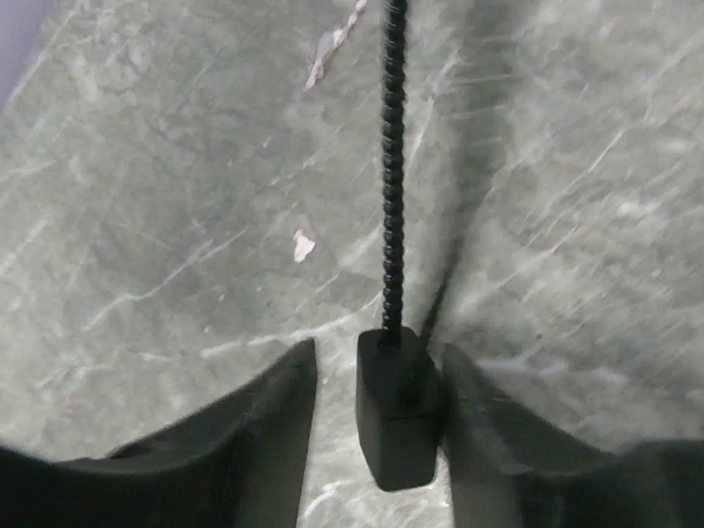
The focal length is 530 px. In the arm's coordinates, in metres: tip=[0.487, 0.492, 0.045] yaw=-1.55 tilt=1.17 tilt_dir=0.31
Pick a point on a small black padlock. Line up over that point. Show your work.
Small black padlock: at (401, 399)
Going straight down, the gripper lands at: (378, 354)
Gap right in the image ≈ 0.017 m
Gap up in the image ≈ -0.012 m
Image right, in the arm's axes = (cos(yaw), sin(yaw)) = (cos(-1.55), sin(-1.55)) = (0.021, -1.000)
Image up, in the arm's axes = (-sin(yaw), cos(yaw)) = (1.000, 0.021)
Move = gap right × image right + gap up × image up = 0.017 × (0.021, -1.000) + (-0.012) × (1.000, 0.021) = (-0.012, -0.017) m
Target = tip + move = (0.487, 0.492) + (-0.012, -0.017) = (0.475, 0.475) m
Distance to move = √((-0.012)² + (-0.017)²) = 0.021 m
Lined up already (within 0.02 m)? 0.021 ≥ 0.02, so no
